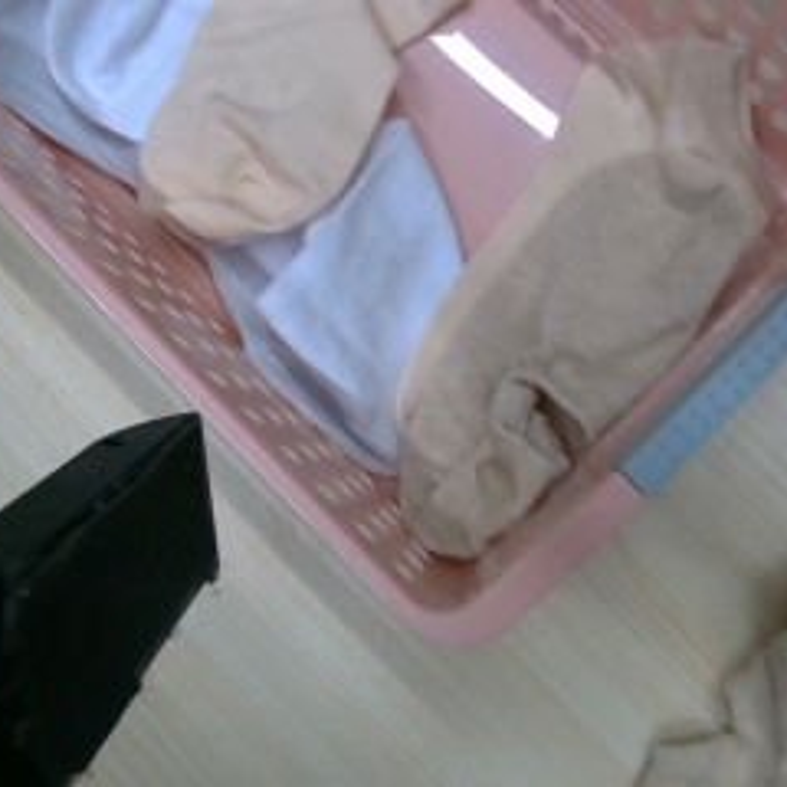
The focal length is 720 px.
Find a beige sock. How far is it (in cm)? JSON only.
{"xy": [598, 296], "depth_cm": 24.5}
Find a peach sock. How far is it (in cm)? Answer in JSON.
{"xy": [270, 113], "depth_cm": 25.1}
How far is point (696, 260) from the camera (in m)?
0.236
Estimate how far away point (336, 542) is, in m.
0.181
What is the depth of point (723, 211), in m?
0.243
